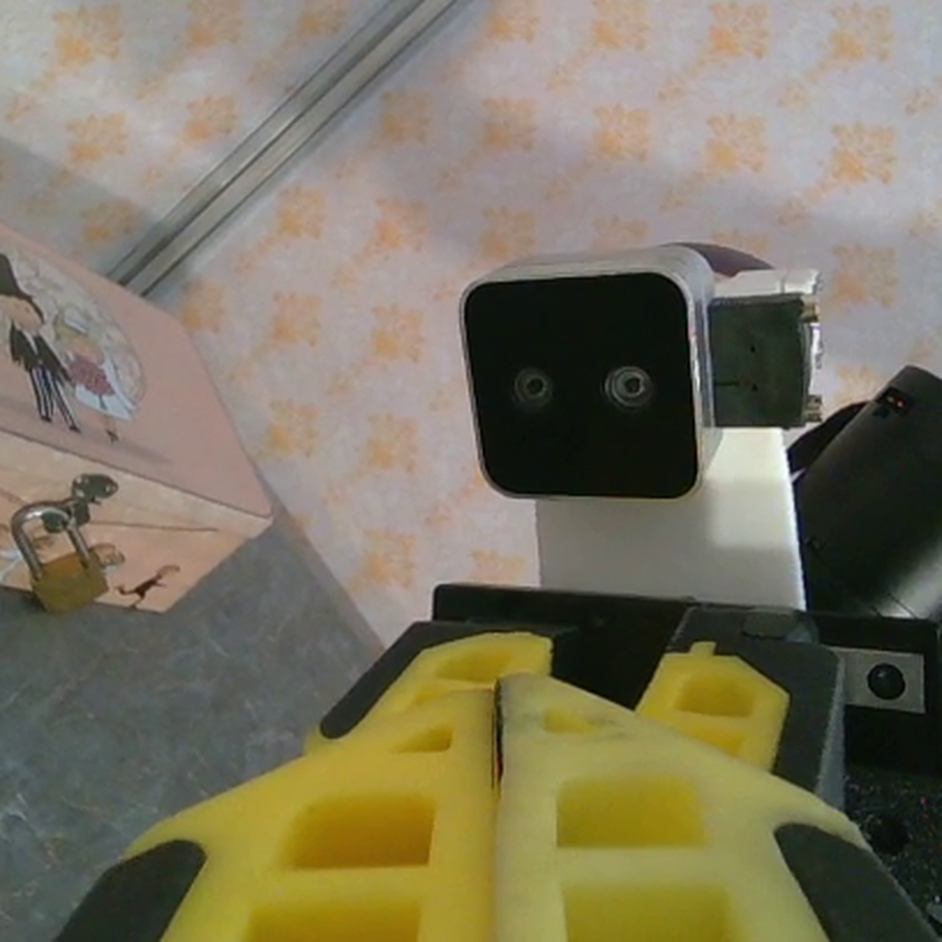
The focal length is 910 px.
Input: Does the padlock seen at 68,582 have a width larger than 0.05 m?
Output: No.
Input: Tell me the distance from the camera to the padlock seen at 68,582.
Output: 0.43 m.
